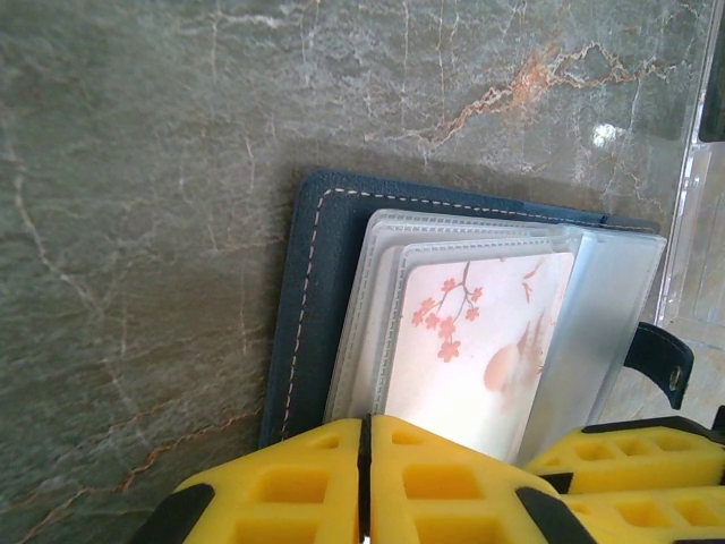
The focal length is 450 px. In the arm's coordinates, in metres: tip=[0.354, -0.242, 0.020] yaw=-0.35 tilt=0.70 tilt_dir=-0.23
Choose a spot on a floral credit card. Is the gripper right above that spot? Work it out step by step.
Floral credit card: pixel (476, 340)
Where the gripper would land: (337, 416)
Offset right in the picture ~ 0.031 m
Offset up in the picture ~ 0.014 m
Picture right, in the arm's axes = (cos(yaw), sin(yaw)) = (cos(-0.35), sin(-0.35)) = (0.939, -0.343)
Picture up, in the arm's axes = (-sin(yaw), cos(yaw)) = (0.343, 0.939)
Move = offset right * picture right + offset up * picture up = 0.031 * (0.939, -0.343) + 0.014 * (0.343, 0.939) = (0.034, 0.003) m
Goal = tip + move = (0.354, -0.242) + (0.034, 0.003) = (0.388, -0.239) m
Length of the move = sqrt(0.034**2 + 0.003**2) = 0.034 m
Lined up (within 0.02 m)? 0.034 >= 0.02, so no
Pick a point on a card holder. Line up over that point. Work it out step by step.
Card holder: pixel (312, 295)
Where the gripper would land: (337, 416)
Offset right in the picture ~ -0.007 m
Offset up in the picture ~ 0.034 m
Picture right, in the arm's axes = (cos(yaw), sin(yaw)) = (cos(-0.35), sin(-0.35)) = (0.939, -0.343)
Picture up, in the arm's axes = (-sin(yaw), cos(yaw)) = (0.343, 0.939)
Move = offset right * picture right + offset up * picture up = -0.007 * (0.939, -0.343) + 0.034 * (0.343, 0.939) = (0.005, 0.034) m
Goal = tip + move = (0.354, -0.242) + (0.005, 0.034) = (0.359, -0.208) m
Length of the move = sqrt(0.005**2 + 0.034**2) = 0.034 m
Lined up already (within 0.02 m)? 0.034 >= 0.02, so no
